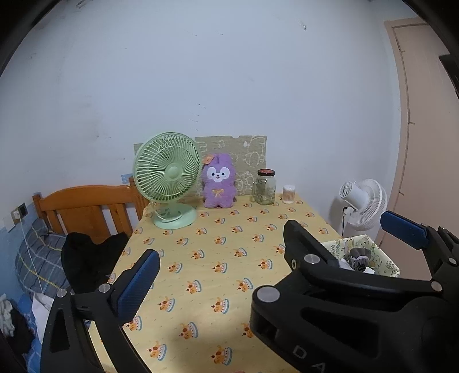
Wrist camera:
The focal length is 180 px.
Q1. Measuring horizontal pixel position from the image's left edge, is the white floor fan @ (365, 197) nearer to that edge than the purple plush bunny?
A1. No.

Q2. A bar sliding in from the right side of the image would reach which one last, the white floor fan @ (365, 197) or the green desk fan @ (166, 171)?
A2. The green desk fan.

